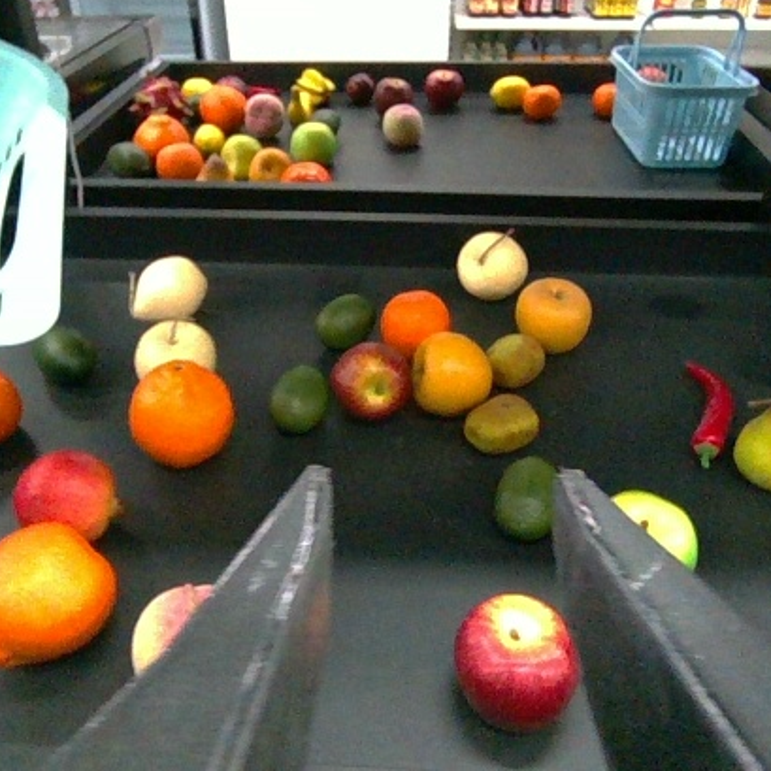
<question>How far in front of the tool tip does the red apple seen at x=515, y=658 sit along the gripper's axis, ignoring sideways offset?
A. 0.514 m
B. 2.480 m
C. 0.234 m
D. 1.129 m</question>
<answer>C</answer>
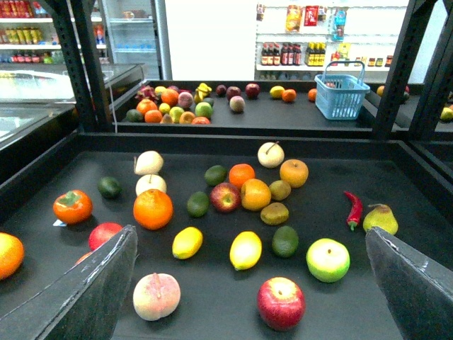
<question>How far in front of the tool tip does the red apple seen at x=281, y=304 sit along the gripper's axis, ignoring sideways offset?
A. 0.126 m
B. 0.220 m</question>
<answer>B</answer>
